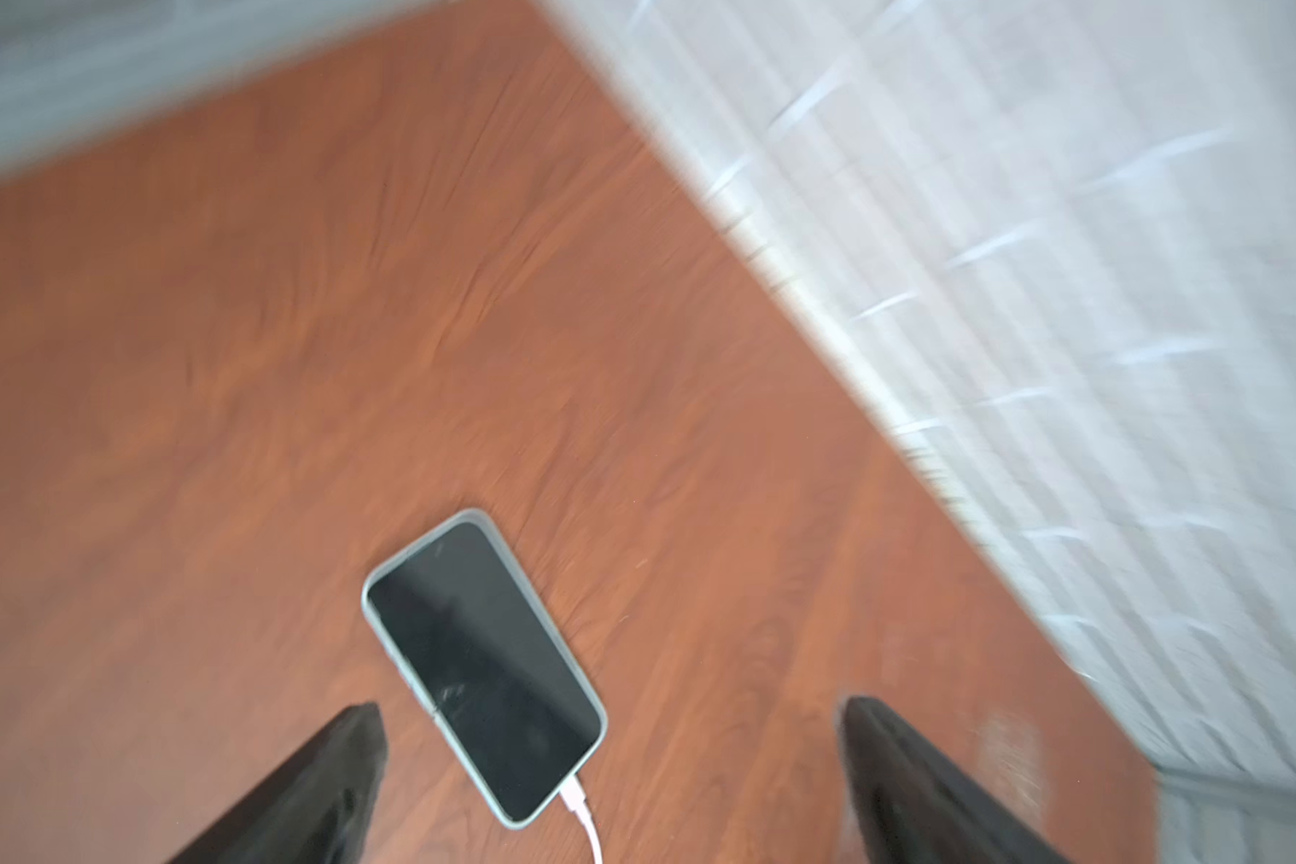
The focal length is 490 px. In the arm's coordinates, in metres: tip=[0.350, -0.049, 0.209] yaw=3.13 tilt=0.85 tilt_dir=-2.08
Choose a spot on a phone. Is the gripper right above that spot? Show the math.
Phone: pixel (460, 619)
Spot straight below the gripper: (443, 623)
Gap right in the picture: about 0.008 m
Gap up in the picture: about 0.002 m
Picture right, in the arm's axes = (cos(yaw), sin(yaw)) = (cos(3.13), sin(3.13)) = (-1.000, 0.012)
Picture up, in the arm's axes = (-sin(yaw), cos(yaw)) = (-0.012, -1.000)
Move = gap right * picture right + gap up * picture up = 0.008 * (-1.000, 0.012) + 0.002 * (-0.012, -1.000) = (-0.008, -0.002) m
New position = tip + move = (0.350, -0.049) + (-0.008, -0.002) = (0.342, -0.051) m
Distance to move = sqrt((-0.008)^2 + (-0.002)^2) = 0.008 m
Lined up (within 0.02 m)? 0.008 < 0.02, so yes
